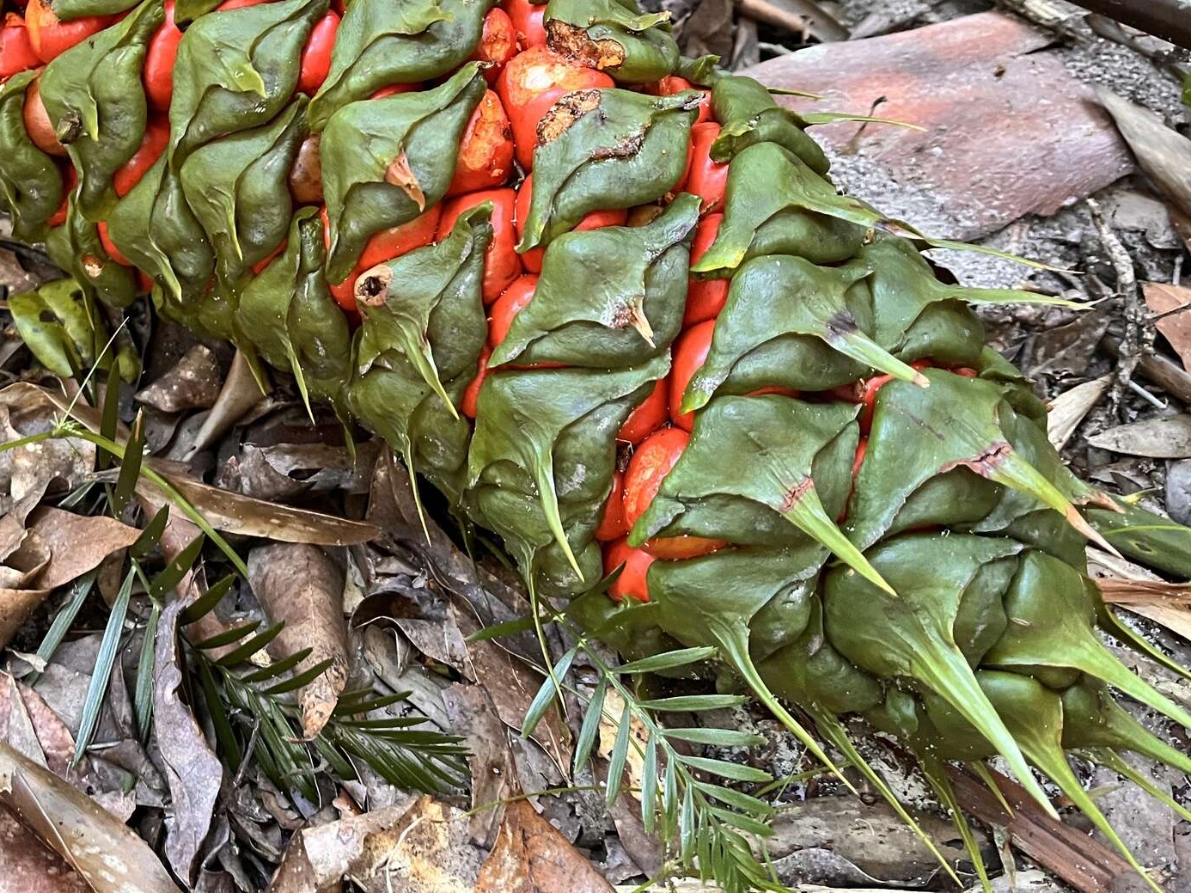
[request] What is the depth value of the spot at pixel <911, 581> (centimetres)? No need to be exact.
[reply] About 34 cm
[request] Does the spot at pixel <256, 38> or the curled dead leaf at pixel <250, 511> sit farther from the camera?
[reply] The curled dead leaf at pixel <250, 511>
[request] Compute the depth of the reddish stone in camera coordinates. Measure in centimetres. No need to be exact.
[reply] About 51 cm
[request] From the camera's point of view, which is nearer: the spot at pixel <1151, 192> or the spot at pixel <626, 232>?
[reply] The spot at pixel <626, 232>
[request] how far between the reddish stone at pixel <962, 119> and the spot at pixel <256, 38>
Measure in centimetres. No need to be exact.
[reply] About 25 cm
